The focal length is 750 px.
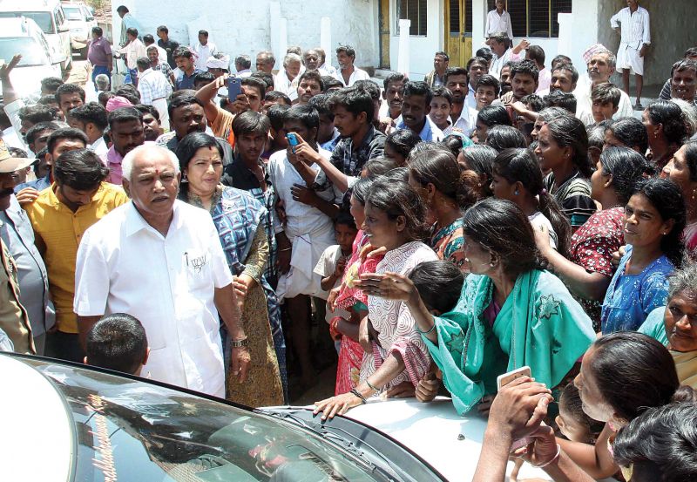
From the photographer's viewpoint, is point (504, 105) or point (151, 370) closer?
point (151, 370)

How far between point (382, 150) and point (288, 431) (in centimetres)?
315

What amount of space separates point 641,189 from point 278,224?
2759 millimetres

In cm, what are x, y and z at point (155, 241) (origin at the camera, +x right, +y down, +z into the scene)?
(-90, 0, 349)

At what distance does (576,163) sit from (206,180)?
2088mm

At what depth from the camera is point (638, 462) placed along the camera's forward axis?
1749 millimetres

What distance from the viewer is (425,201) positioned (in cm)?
370

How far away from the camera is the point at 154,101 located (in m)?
11.7

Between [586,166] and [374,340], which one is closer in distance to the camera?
[374,340]

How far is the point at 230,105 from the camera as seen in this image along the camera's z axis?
25.7 ft

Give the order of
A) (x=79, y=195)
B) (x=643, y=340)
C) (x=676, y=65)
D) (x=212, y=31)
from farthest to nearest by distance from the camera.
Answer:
1. (x=212, y=31)
2. (x=676, y=65)
3. (x=79, y=195)
4. (x=643, y=340)

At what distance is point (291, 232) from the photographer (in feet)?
17.3

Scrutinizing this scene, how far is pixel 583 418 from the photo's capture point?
2.52 metres

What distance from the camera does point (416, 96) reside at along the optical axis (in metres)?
5.87

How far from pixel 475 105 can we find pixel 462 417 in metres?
6.50

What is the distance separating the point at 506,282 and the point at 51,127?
15.3ft

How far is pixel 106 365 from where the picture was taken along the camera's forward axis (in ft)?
9.92

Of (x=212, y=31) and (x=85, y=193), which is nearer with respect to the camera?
(x=85, y=193)

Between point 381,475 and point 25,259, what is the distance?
8.62ft

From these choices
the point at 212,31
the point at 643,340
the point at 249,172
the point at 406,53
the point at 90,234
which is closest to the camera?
the point at 643,340

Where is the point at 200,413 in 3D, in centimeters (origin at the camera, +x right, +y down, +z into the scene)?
(-45, 53, 230)

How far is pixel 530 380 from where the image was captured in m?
2.08

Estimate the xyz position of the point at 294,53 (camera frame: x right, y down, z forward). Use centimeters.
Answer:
(-83, -286, 1147)
